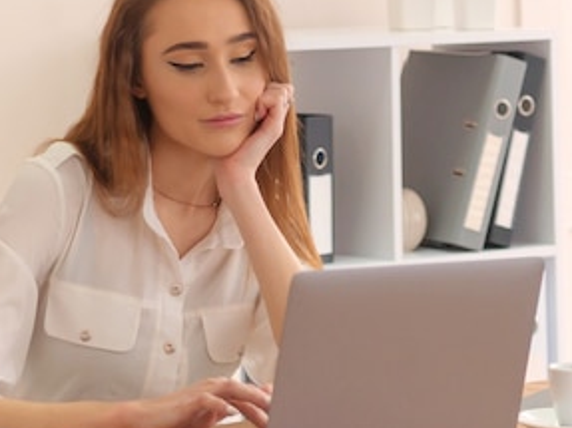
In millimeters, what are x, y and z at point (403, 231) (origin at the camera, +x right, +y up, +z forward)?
(226, -34, 5493)

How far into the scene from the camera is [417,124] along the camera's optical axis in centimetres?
565

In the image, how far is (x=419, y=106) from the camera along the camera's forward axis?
5667mm

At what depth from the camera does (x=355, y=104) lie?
5429 millimetres

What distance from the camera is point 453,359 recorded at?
9.38 ft

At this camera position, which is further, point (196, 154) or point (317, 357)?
point (196, 154)

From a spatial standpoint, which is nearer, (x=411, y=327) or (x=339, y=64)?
(x=411, y=327)

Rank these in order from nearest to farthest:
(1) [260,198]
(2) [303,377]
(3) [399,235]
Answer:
(2) [303,377]
(1) [260,198]
(3) [399,235]

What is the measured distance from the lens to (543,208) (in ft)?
18.4

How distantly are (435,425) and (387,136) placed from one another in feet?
8.21

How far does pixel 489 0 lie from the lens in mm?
5590

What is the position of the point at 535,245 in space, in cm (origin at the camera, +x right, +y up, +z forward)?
(49, -6, 563)

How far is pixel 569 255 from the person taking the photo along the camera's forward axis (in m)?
6.27

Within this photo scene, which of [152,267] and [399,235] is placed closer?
[152,267]

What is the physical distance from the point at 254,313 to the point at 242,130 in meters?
0.25

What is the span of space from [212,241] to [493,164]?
1.82 meters

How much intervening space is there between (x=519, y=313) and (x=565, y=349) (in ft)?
10.7

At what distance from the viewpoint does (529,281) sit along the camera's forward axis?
114 inches

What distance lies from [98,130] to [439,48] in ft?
6.95

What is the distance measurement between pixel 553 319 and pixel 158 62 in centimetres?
214

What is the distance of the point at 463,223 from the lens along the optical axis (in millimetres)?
5492

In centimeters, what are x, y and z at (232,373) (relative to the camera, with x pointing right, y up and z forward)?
(-7, -21, 376)

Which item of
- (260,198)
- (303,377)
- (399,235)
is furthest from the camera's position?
(399,235)
